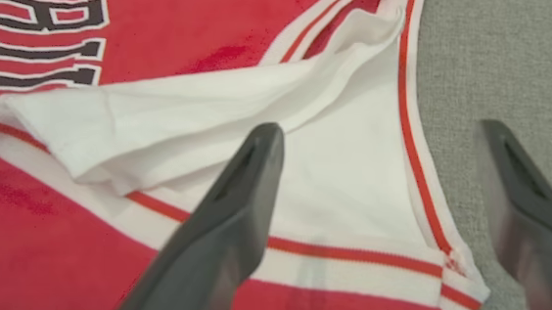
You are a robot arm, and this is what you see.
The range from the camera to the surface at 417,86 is 19.4 cm.
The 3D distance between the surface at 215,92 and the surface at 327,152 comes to 4.5 cm.
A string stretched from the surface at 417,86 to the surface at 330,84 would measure 4.0 cm.
